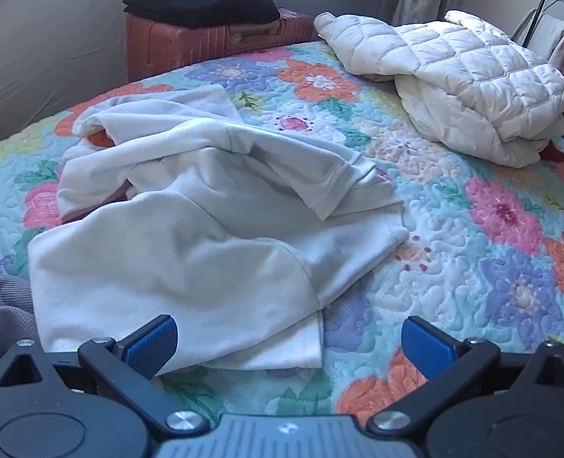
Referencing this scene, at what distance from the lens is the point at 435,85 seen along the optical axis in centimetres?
54.0

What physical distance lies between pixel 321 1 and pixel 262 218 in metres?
1.225

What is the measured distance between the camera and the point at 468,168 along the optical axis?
1.745 feet

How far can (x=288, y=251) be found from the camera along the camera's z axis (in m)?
0.318

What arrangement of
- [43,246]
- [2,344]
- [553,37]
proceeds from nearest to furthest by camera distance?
[2,344]
[43,246]
[553,37]

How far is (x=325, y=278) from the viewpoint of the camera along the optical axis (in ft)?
1.080

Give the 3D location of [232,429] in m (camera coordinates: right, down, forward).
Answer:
(-0.009, 0.036, 0.055)

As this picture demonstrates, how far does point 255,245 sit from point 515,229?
40.3 cm

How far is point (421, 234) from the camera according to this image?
0.408m

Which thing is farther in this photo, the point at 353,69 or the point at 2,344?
the point at 353,69

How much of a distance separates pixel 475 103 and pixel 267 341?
1.666ft

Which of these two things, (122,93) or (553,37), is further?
(553,37)

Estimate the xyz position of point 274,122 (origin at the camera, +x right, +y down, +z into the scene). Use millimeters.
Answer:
(-11, -164, 524)

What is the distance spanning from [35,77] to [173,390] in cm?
84.2

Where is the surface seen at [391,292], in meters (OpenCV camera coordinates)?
(0.114, 0.065, 0.352)

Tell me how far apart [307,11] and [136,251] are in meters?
1.241

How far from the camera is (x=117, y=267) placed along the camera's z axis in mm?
276

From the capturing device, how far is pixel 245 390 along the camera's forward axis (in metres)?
0.271

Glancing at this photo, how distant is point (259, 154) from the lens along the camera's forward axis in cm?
35.6

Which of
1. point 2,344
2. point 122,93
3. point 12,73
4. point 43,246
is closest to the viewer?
point 2,344

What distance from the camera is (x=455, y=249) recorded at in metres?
0.402

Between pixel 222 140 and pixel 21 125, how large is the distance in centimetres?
76.0

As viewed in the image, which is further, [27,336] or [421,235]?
[421,235]
